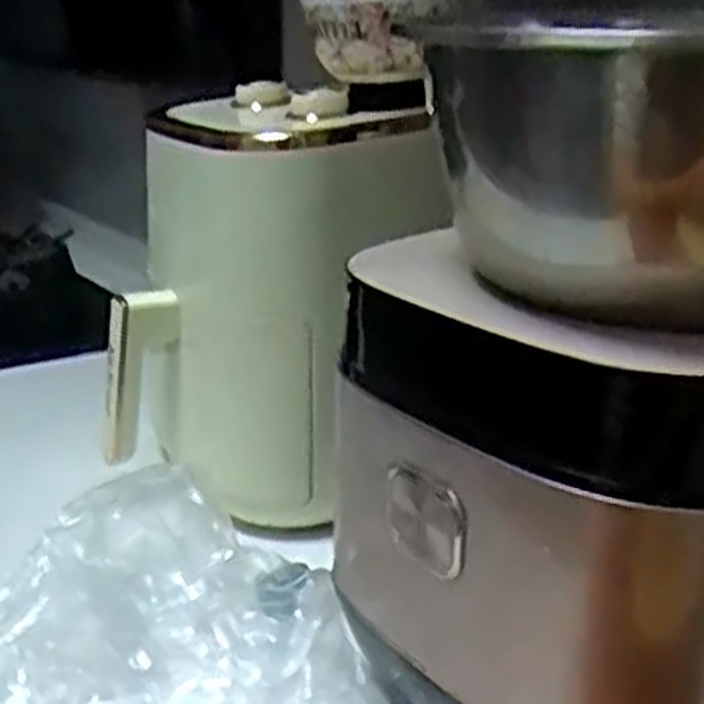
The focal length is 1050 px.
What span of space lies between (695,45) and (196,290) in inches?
17.54

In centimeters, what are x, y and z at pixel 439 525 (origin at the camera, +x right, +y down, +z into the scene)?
(3.8, 7.6, 45.4)

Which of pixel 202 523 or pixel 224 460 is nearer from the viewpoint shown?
pixel 202 523

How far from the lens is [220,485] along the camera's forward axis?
75.0 centimetres

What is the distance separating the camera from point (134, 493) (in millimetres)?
648

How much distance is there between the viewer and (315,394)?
71.5 centimetres

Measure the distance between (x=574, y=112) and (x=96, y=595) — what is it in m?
0.371

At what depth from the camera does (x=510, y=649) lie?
474 mm

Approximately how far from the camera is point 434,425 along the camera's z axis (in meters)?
0.443

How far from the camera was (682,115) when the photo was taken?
390 mm

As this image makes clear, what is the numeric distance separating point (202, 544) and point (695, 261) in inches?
13.68

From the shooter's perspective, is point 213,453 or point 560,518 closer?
point 560,518

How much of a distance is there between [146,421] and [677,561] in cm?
47.1

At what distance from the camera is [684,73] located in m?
0.382

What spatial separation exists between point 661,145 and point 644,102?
17 mm

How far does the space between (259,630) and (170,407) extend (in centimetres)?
23.7

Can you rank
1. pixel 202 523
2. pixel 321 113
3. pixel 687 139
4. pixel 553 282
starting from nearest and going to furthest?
pixel 687 139 → pixel 553 282 → pixel 202 523 → pixel 321 113

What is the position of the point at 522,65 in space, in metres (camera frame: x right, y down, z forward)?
(0.065, -0.109, 0.413)

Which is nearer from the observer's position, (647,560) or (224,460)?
(647,560)

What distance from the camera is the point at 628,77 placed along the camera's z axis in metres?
0.392

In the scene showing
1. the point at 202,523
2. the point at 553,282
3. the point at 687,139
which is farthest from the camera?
the point at 202,523

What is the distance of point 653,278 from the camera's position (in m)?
0.421

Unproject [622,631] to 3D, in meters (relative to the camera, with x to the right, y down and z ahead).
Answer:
(0.109, 0.113, 0.421)
